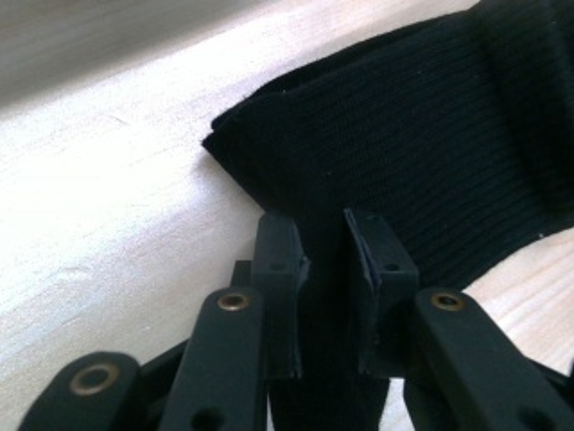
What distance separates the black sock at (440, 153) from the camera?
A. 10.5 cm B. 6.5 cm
A.
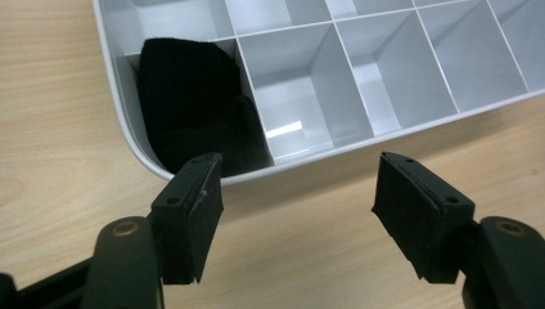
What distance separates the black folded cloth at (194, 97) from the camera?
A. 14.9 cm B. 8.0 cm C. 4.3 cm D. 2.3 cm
A.
